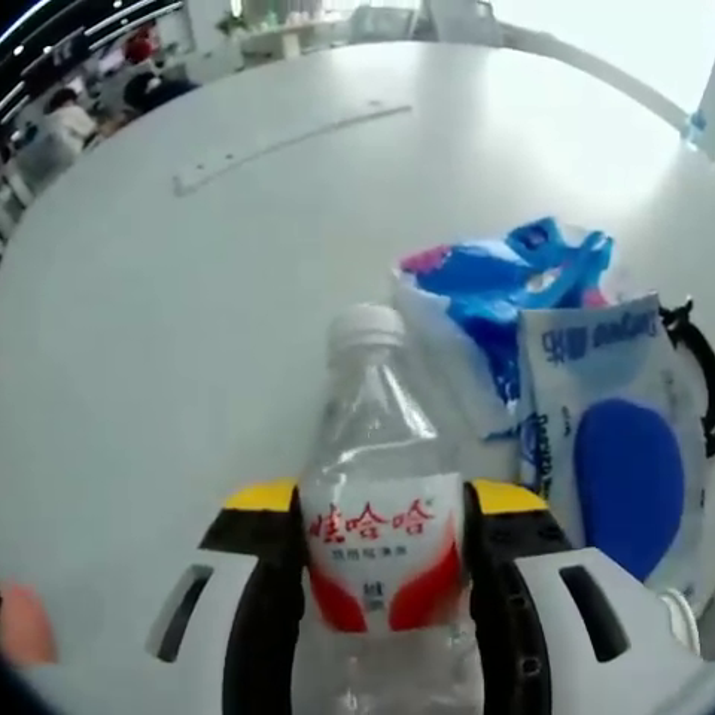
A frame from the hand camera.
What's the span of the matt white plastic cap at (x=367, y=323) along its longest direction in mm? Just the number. 28
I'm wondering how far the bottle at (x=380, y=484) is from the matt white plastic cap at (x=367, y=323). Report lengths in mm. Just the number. 59
